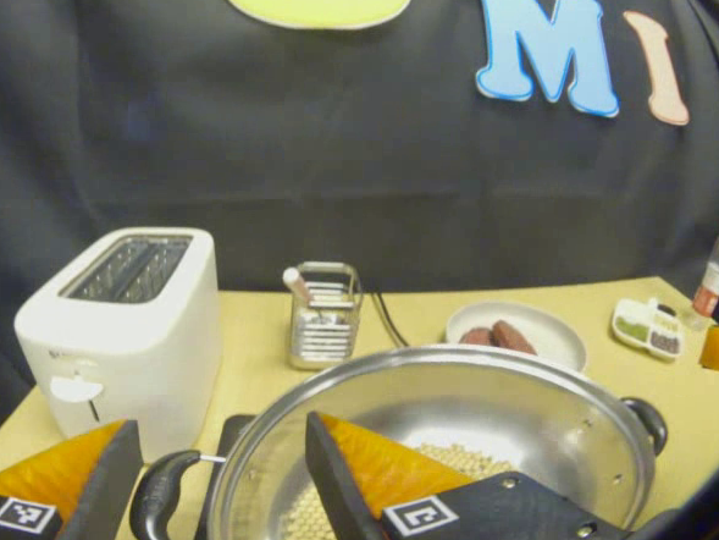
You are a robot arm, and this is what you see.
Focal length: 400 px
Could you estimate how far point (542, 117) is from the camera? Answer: 62.4 cm
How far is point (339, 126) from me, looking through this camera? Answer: 54.7 cm
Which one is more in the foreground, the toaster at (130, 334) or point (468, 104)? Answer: the toaster at (130, 334)
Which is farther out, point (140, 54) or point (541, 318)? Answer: point (541, 318)
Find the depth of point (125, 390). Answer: 21.2 cm
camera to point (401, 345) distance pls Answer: 52.5 cm
